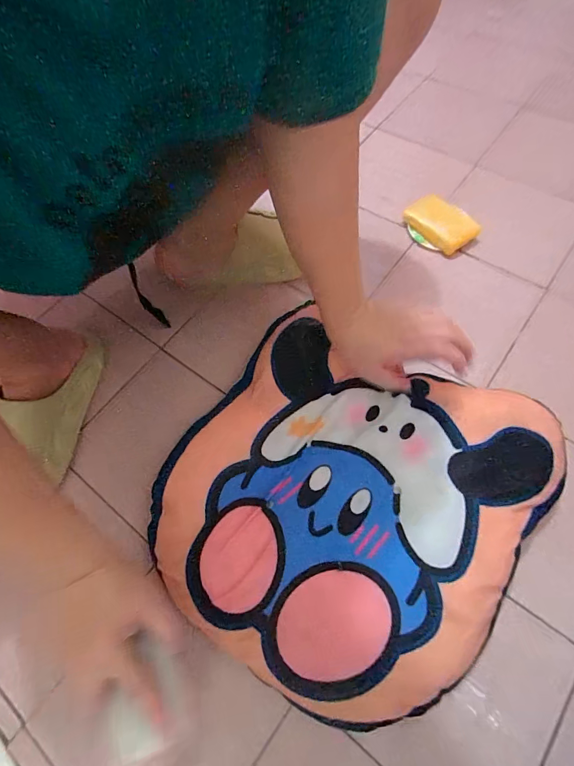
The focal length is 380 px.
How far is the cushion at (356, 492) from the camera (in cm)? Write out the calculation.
Edges: (497, 388), (327, 725)
True size ≈ 42.2 cm
Size in the image = √((497 − 327)² + (725 − 388)²) = 377 px
Depth = focal length × true size / size in the image = 380 × 42.2 / 377 = 42.5 cm
